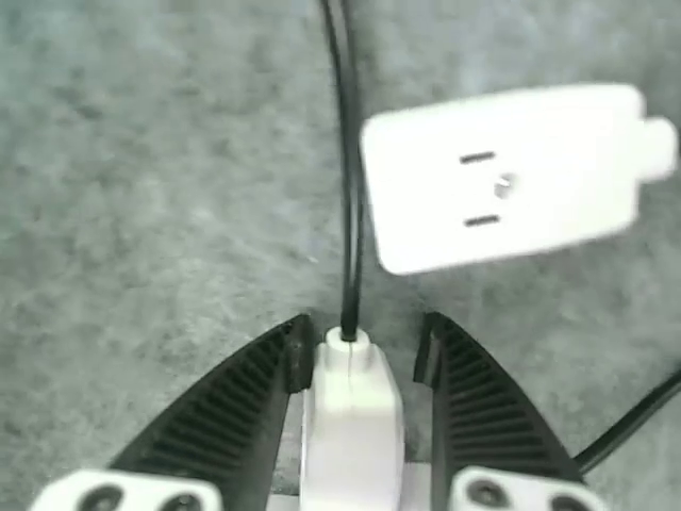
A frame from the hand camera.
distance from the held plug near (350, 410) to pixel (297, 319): 3 cm
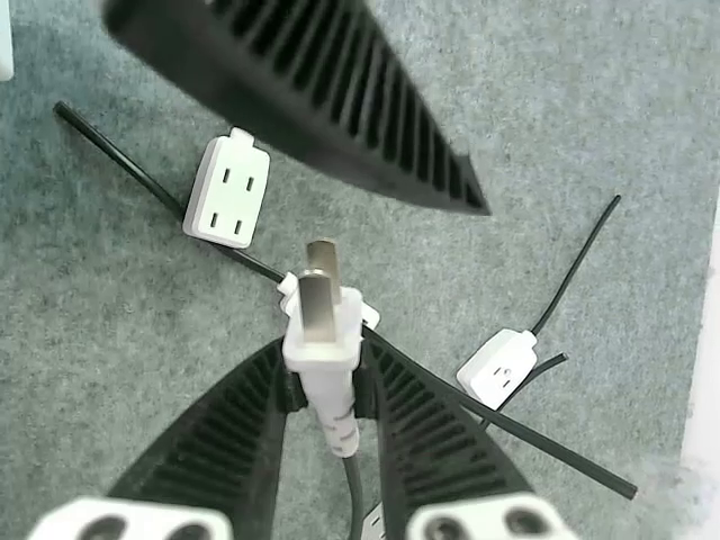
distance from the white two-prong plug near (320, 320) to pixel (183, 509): 4 cm
